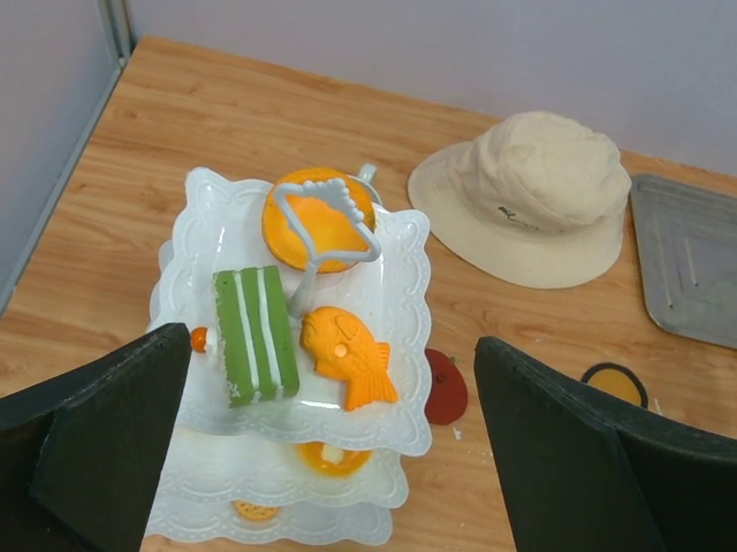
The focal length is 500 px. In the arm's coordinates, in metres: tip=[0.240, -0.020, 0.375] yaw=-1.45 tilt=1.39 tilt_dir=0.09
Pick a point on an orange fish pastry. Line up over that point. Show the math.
Orange fish pastry: pixel (349, 355)
Where the gripper would land: (297, 425)
Gap right in the image ≈ 0.023 m
Gap up in the image ≈ 0.034 m
Image right, in the arm's axes = (cos(yaw), sin(yaw)) = (cos(-1.45), sin(-1.45)) = (0.121, -0.993)
Image up, in the arm's axes = (-sin(yaw), cos(yaw)) = (0.993, 0.121)
Move = gap right × image right + gap up × image up = 0.023 × (0.121, -0.993) + 0.034 × (0.993, 0.121) = (0.037, -0.019) m
New position = tip + move = (0.240, -0.020) + (0.037, -0.019) = (0.277, -0.039) m
Distance to move = √(0.037² + (-0.019)²) = 0.042 m
Already lined up (within 0.02 m)? 0.042 ≥ 0.02, so no
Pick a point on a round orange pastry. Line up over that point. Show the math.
Round orange pastry: pixel (318, 220)
Where the gripper would land: (297, 425)
Gap right in the image ≈ 0.003 m
Gap up in the image ≈ 0.105 m
Image right, in the arm's axes = (cos(yaw), sin(yaw)) = (cos(-1.45), sin(-1.45)) = (0.121, -0.993)
Image up, in the arm's axes = (-sin(yaw), cos(yaw)) = (0.993, 0.121)
Move = gap right × image right + gap up × image up = 0.003 × (0.121, -0.993) + 0.105 × (0.993, 0.121) = (0.105, 0.010) m
New position = tip + move = (0.240, -0.020) + (0.105, 0.010) = (0.345, -0.010) m
Distance to move = √(0.105² + 0.010²) = 0.105 m
Already lined up (within 0.02 m)? 0.105 ≥ 0.02, so no
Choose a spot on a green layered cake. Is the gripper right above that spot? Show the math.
Green layered cake: pixel (255, 334)
Where the gripper would land: (297, 425)
Gap right in the image ≈ -0.025 m
Gap up in the image ≈ 0.036 m
Image right, in the arm's axes = (cos(yaw), sin(yaw)) = (cos(-1.45), sin(-1.45)) = (0.121, -0.993)
Image up, in the arm's axes = (-sin(yaw), cos(yaw)) = (0.993, 0.121)
Move = gap right × image right + gap up × image up = -0.025 × (0.121, -0.993) + 0.036 × (0.993, 0.121) = (0.033, 0.029) m
New position = tip + move = (0.240, -0.020) + (0.033, 0.029) = (0.273, 0.009) m
Distance to move = √(0.033² + 0.029²) = 0.044 m
Lined up (within 0.02 m)? 0.044 ≥ 0.02, so no
